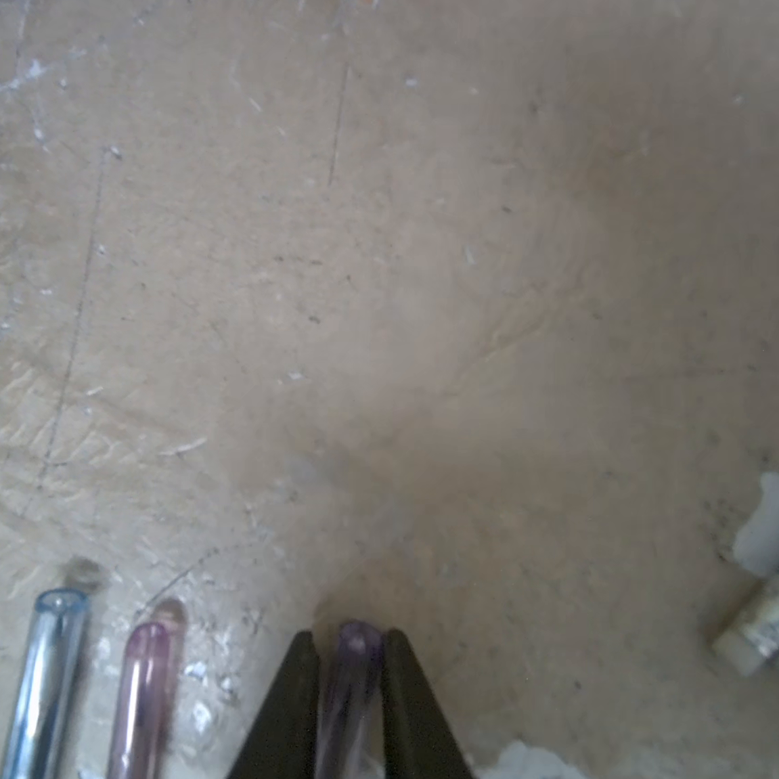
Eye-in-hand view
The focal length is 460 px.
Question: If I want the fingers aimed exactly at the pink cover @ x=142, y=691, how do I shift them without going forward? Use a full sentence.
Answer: The horizontal and vertical correction to target the pink cover @ x=142, y=691 is 1.7 in left and 0.3 in down.

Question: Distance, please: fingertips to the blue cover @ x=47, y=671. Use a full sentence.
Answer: The blue cover @ x=47, y=671 sits 2.5 in from the gripper's fingertips.

